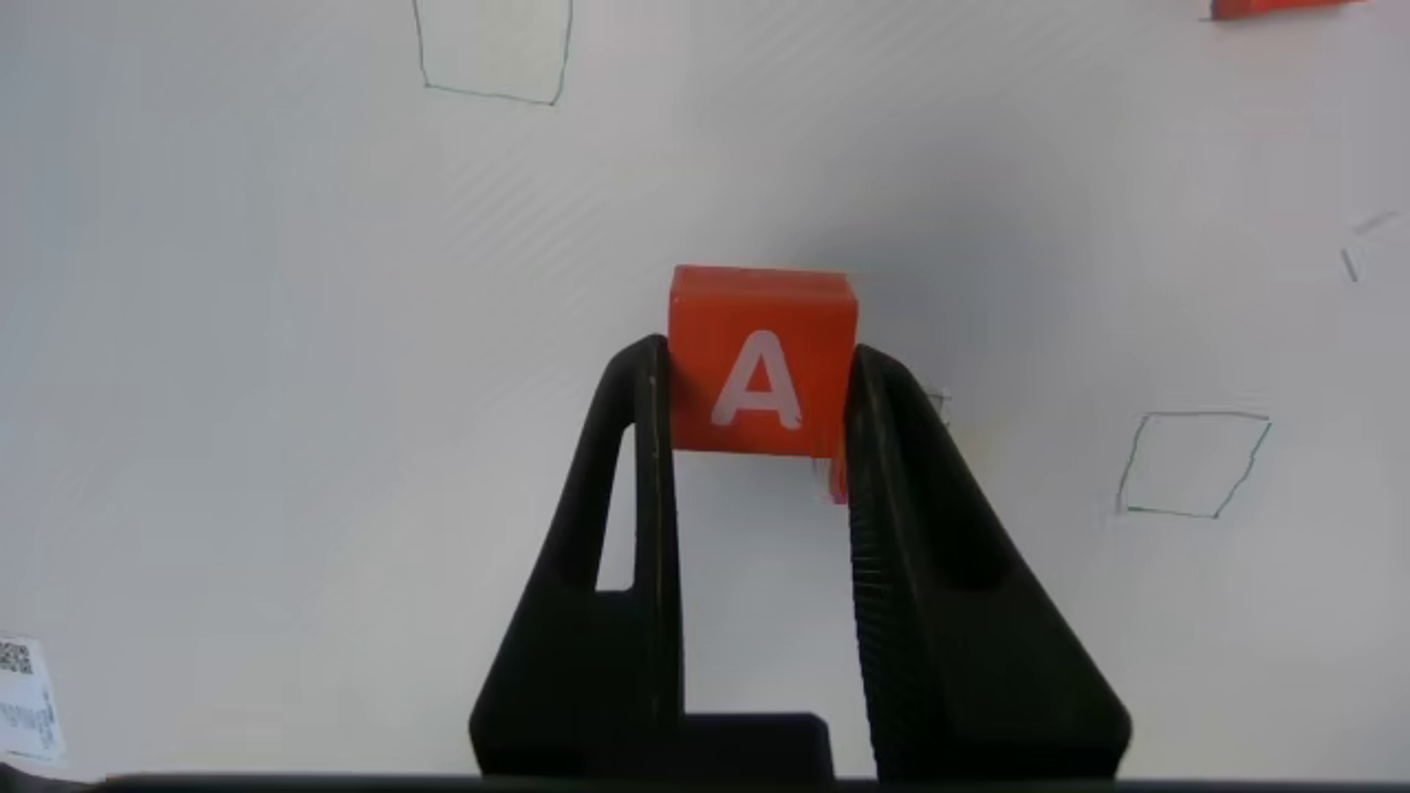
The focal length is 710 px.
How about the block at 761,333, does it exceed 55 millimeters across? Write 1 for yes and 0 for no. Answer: 0
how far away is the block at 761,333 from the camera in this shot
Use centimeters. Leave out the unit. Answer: 11.5
